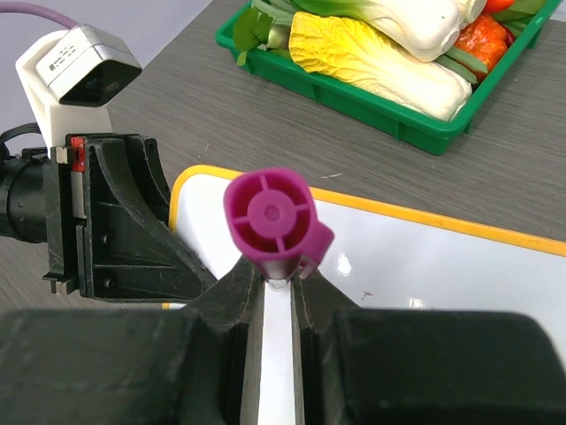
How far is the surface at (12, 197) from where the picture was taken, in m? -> Roughly 0.211 m.
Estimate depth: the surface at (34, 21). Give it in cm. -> Roughly 50.4 cm.
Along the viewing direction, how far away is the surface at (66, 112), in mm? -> Roughly 196 mm.
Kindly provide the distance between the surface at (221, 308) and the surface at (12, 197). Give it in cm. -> Roughly 20.4 cm.
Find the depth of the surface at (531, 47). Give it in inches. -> Roughly 16.2 in.
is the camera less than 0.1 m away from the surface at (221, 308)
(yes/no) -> Yes.
